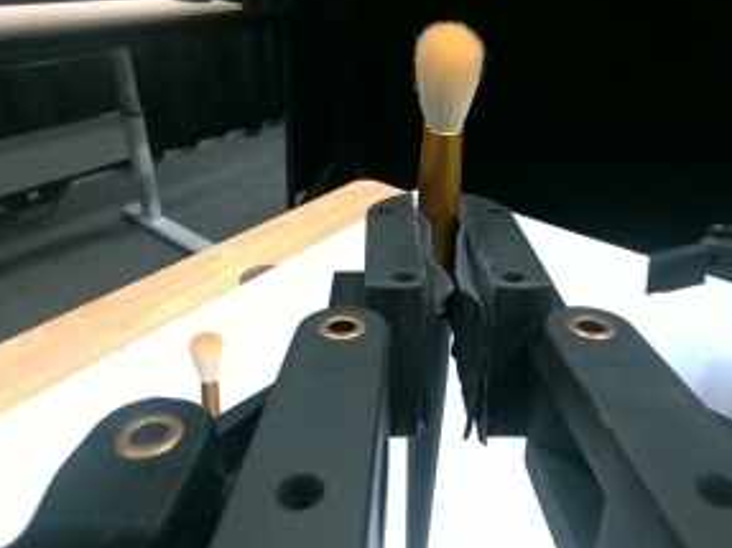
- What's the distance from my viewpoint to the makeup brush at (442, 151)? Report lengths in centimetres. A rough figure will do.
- Measured from the camera, the makeup brush at (442, 151) is 11 centimeters away.
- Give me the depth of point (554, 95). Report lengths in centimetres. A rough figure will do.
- The photo places point (554, 95) at a depth of 97 centimeters.
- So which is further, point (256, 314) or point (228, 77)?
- Looking at point (256, 314) and point (228, 77), the one further back is point (228, 77).
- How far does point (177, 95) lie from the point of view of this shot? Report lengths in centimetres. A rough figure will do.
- The camera is separated from point (177, 95) by 227 centimeters.
